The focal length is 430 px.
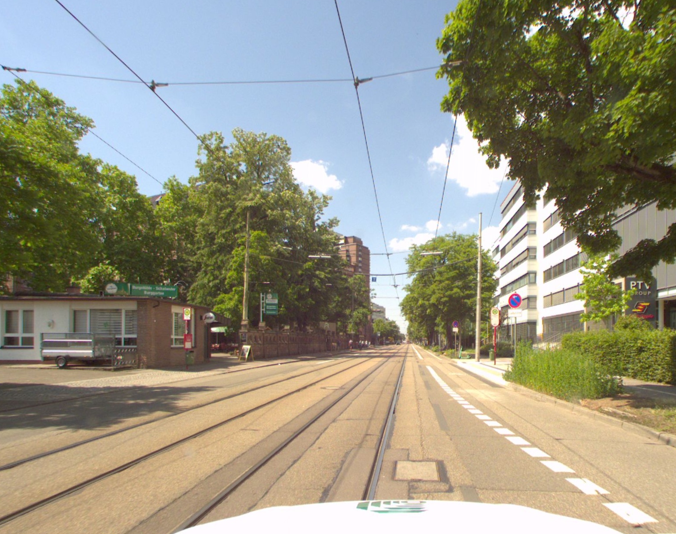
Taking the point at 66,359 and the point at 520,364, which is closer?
the point at 520,364

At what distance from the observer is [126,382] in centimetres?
1649

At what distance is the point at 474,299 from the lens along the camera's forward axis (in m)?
36.8

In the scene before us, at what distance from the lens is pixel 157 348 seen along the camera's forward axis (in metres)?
22.2

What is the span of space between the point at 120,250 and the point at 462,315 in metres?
38.2

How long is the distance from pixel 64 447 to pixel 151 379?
11840 millimetres

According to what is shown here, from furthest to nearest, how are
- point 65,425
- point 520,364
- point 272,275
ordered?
point 272,275 > point 520,364 > point 65,425

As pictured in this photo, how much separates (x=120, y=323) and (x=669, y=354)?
76.3ft

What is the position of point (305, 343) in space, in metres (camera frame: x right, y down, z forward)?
(-3.39, 8.37, 47.03)

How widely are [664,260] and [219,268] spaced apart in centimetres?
3865

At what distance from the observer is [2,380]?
15.9 metres

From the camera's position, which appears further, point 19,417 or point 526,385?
point 526,385

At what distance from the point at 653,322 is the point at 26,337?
35435mm

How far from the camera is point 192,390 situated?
13.6 metres

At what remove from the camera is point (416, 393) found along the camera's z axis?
12053mm

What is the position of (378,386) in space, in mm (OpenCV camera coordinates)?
(1457, 4067, 14391)

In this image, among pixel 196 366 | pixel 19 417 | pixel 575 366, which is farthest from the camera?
pixel 196 366

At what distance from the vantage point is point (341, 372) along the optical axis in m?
21.0

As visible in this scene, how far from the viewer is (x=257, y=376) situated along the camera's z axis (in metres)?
18.4

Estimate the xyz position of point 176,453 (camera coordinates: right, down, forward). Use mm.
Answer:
(-2187, 2531, 5822)

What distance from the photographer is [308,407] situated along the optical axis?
31.9 ft

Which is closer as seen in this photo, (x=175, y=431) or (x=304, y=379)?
(x=175, y=431)

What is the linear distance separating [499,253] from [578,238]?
70138 millimetres
